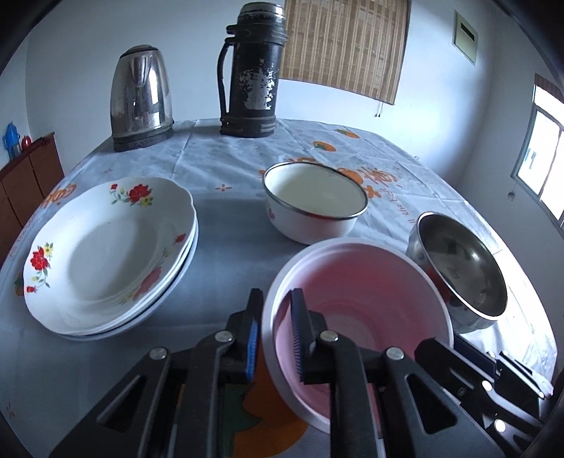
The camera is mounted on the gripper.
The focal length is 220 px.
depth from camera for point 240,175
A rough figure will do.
12 inches

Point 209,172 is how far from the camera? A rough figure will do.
12 inches

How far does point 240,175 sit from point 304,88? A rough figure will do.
65 inches

